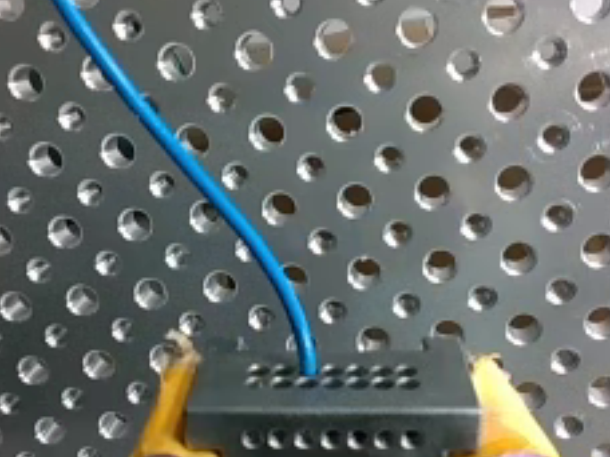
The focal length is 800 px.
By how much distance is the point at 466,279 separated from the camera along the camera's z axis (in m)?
0.211

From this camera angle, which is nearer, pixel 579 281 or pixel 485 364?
pixel 485 364

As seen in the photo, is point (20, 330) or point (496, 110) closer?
point (496, 110)

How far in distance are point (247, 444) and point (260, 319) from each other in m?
0.112

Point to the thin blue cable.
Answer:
(191, 159)

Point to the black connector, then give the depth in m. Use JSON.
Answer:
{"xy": [333, 404], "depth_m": 0.111}

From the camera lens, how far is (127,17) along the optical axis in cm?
20.6

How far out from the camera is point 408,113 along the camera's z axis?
0.202 metres

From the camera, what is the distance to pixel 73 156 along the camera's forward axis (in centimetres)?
21.6

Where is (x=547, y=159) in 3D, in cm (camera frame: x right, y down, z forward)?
(6.0, -1.7, 20.0)

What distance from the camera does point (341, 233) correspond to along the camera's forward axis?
0.212m

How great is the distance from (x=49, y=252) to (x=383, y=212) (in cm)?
9.3

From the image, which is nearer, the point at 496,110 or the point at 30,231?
the point at 496,110

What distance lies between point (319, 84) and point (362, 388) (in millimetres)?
106

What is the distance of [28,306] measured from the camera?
0.234 metres

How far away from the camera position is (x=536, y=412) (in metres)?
0.219

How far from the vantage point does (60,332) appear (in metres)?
0.235

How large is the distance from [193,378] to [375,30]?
109 mm

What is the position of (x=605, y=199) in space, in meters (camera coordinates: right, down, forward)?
(0.075, -0.007, 0.201)
